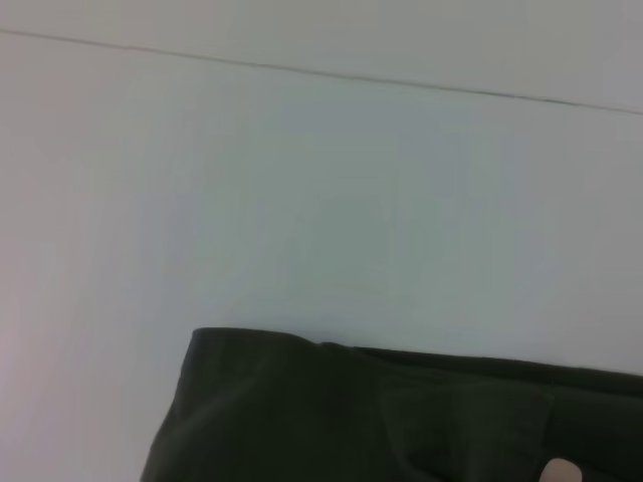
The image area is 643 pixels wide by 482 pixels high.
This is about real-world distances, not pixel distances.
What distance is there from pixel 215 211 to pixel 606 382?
21.8 cm

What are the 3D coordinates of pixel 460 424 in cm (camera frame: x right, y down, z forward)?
(5.3, 7.2, 24.2)

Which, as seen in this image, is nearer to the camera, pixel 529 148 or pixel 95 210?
pixel 529 148

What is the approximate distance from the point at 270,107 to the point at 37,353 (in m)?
0.195

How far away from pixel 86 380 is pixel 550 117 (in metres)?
0.273

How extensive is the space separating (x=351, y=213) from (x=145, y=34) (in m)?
0.241

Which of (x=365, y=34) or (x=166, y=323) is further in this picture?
(x=365, y=34)

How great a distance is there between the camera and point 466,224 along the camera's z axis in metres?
0.299

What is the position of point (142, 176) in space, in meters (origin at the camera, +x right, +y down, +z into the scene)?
(-0.115, -0.041, 0.380)

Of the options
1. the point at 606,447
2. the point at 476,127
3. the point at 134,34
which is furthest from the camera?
the point at 134,34

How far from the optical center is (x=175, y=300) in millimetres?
325

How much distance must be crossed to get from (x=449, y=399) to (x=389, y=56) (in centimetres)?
21.8

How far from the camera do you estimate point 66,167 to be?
1.318 ft

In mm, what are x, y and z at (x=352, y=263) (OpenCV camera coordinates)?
(12, 11, 306)

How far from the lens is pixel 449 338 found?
0.266 m

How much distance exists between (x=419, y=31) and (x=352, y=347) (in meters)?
0.212

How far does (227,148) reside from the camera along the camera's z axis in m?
0.373

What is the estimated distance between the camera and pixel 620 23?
13.28 inches

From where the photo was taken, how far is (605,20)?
341 mm

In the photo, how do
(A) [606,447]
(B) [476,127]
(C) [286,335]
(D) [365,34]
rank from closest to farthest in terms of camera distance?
(A) [606,447]
(C) [286,335]
(B) [476,127]
(D) [365,34]

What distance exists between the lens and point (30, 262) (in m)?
0.367

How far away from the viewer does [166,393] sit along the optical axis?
0.296m
